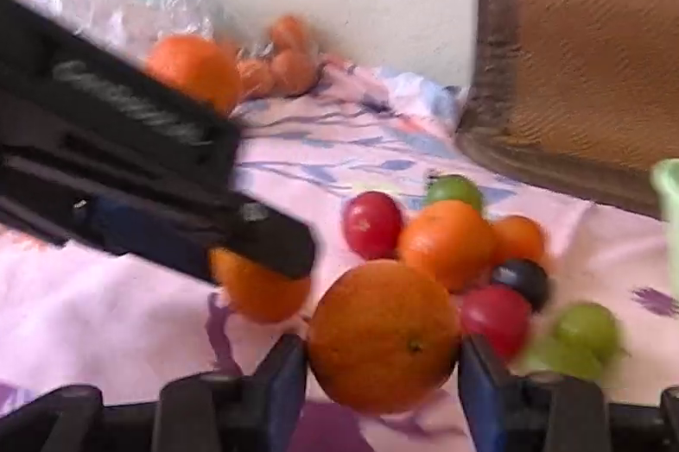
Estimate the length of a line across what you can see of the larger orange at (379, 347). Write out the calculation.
Actual size ≈ 3.2 cm
Edges: (352, 408), (415, 270)
Size in pixels = √((415 − 352)² + (408 − 270)²) = 152 px
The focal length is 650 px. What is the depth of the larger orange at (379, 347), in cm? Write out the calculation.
Distance from the camera = focal length × actual size ÷ size in pixels = 650 × 3.2 ÷ 152 = 13.7 cm
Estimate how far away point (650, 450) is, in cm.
8.3
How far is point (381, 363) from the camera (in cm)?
12.7
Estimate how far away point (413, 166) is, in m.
0.398
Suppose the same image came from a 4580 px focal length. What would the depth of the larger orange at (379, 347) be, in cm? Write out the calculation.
Distance from the camera = focal length × actual size ÷ size in pixels = 4580 × 3.2 ÷ 152 = 96.4 cm
